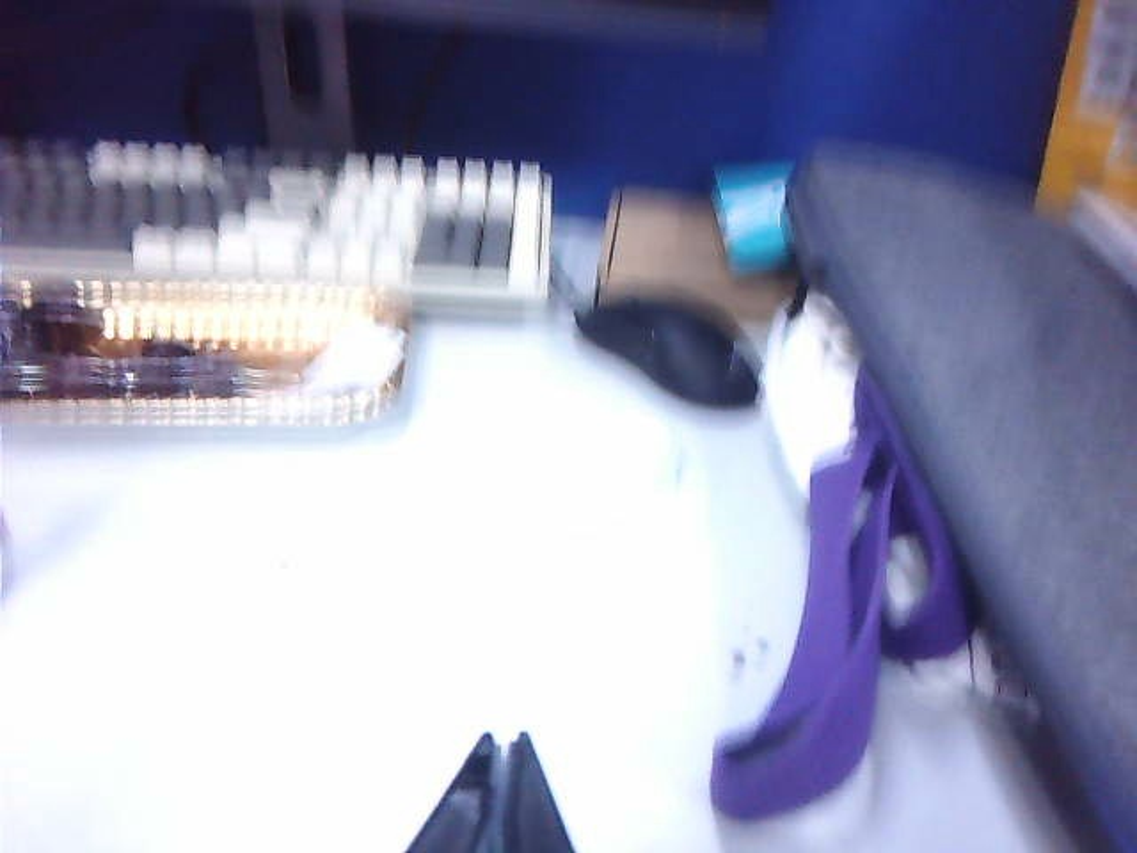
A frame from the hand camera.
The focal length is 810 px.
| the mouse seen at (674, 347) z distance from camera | 43.9 cm |
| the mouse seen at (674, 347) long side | 10.1 cm |
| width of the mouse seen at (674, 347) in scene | 5.3 cm |
